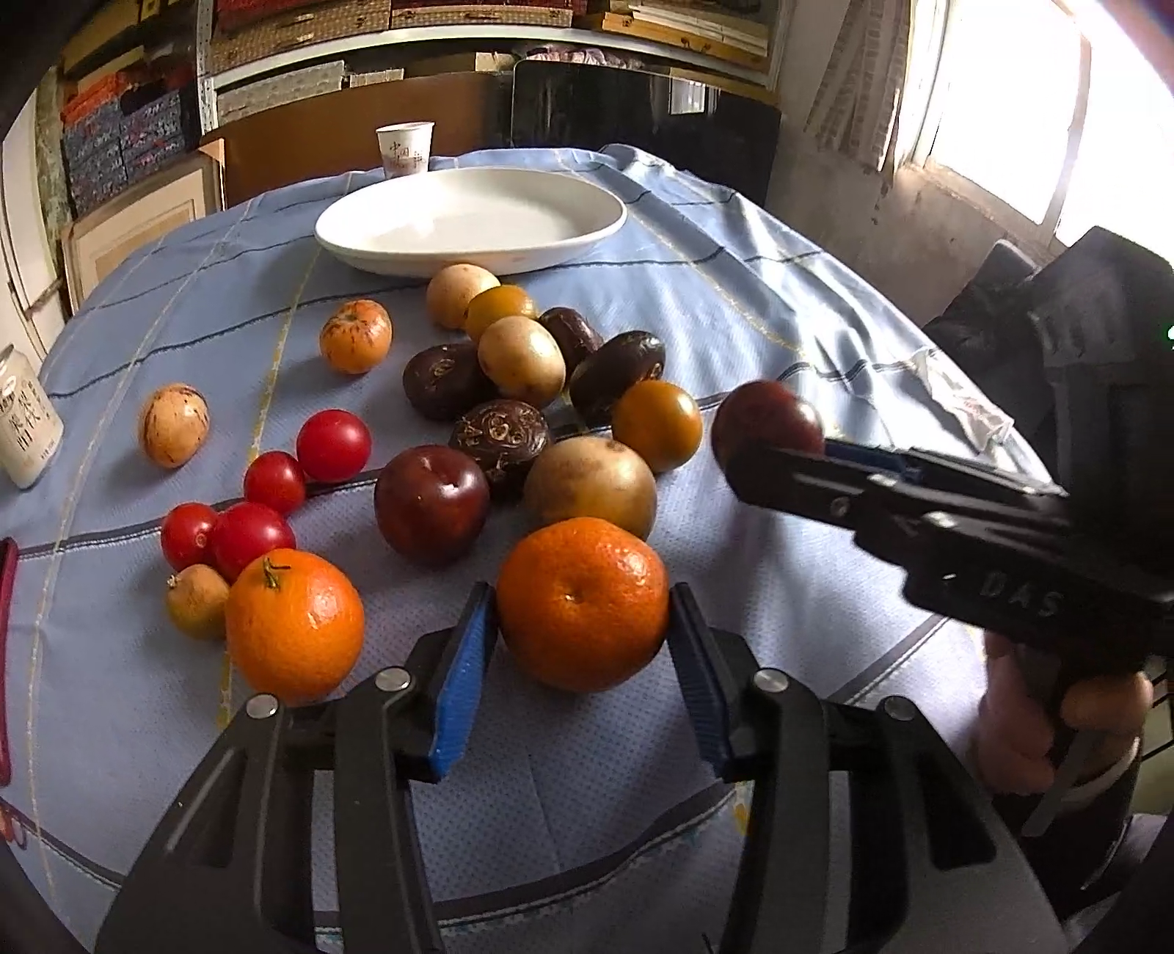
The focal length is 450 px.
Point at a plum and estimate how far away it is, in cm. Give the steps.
Position in the image: (431, 503)
Edges: (397, 553), (463, 453)
Size in the image = √((463 - 397)² + (553 - 453)²) = 120 px
Physical size ≈ 4.0 cm
Distance from the camera = focal length × physical size / size in the image = 450 × 4.0 / 120 = 15.0 cm
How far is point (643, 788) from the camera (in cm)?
10.6
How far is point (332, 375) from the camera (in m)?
0.213
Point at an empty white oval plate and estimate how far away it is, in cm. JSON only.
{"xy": [469, 217], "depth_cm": 36.2}
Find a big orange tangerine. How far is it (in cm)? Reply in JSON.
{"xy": [582, 602], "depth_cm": 10.5}
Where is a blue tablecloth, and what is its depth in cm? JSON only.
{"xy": [771, 309], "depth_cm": 30.3}
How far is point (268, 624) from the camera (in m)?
0.096
